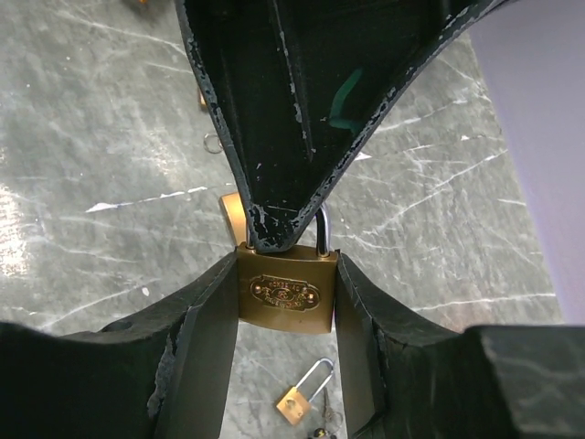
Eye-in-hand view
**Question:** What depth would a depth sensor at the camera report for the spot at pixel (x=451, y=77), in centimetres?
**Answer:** 55.7

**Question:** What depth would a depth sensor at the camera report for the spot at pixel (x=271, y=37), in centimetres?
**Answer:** 9.4

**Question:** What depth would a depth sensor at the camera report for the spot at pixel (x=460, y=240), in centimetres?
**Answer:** 50.2

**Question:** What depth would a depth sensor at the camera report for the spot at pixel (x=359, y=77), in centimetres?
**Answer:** 9.6

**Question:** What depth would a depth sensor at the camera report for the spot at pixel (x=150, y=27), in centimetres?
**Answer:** 37.8

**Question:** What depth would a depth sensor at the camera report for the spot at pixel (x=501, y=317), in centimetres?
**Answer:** 50.8

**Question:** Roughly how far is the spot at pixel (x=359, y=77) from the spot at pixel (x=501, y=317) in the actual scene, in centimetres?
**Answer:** 52.5

